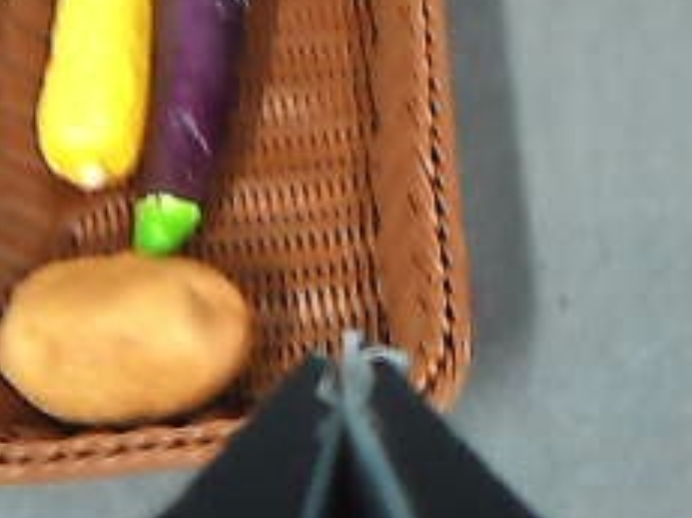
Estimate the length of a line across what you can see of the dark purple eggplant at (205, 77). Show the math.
True span: about 3.1 cm
Endpoints: (157, 74), (235, 80)
Span in pixels = sqrt((235 - 157)^2 + (80 - 74)^2) = 78 px
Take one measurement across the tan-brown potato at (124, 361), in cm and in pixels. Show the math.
True span: about 6.0 cm
Endpoints: (124, 253), (124, 426)
Span in pixels = 426 - 253 = 173 px
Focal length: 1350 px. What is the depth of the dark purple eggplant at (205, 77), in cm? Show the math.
Distance = focal length * true span / span in pixels = 1350 * 3.1 / 78 = 53.7 cm
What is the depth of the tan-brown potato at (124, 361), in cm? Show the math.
Distance = focal length * true span / span in pixels = 1350 * 6.0 / 173 = 46.8 cm
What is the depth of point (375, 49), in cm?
57.1
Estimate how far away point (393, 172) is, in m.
0.520
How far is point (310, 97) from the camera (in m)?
0.569
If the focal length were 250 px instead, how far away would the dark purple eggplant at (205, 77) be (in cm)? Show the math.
Distance = focal length * true span / span in pixels = 250 * 3.1 / 78 = 9.9 cm
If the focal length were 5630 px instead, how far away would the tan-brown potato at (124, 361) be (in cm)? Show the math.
Distance = focal length * true span / span in pixels = 5630 * 6.0 / 173 = 195.3 cm
